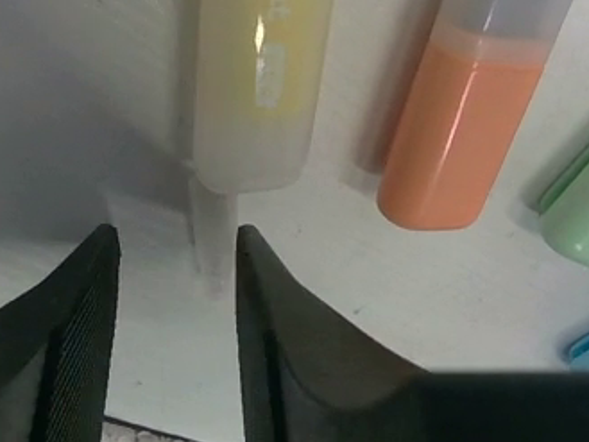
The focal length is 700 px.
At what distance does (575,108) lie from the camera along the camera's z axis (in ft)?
0.55

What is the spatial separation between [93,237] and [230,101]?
39 mm

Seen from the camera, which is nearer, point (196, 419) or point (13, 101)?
point (13, 101)

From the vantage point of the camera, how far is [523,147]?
172 millimetres

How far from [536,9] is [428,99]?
0.080 ft

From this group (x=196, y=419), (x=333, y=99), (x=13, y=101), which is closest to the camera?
(x=13, y=101)

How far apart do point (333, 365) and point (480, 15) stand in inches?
2.92

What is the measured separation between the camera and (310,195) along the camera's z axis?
160 millimetres

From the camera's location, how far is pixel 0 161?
5.06 inches

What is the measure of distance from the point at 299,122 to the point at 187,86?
2.2 centimetres

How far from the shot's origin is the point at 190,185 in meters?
0.15

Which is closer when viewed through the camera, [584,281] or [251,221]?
[251,221]

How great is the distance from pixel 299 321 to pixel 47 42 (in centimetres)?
6.5

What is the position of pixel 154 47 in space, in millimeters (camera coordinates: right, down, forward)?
(-25, -32, 123)

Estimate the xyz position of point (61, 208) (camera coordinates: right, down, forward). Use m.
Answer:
(-0.048, -0.002, 0.140)

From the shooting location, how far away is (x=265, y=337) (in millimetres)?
94

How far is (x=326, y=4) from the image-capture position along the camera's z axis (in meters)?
0.12

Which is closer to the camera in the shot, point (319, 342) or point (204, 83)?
point (319, 342)

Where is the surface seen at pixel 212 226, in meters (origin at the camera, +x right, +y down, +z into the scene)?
(-0.019, 0.001, 0.157)

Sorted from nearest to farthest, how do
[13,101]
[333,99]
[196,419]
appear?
[13,101], [333,99], [196,419]

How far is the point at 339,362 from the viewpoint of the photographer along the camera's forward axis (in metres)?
0.09

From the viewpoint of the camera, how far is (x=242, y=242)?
137 millimetres

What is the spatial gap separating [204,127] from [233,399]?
99 mm
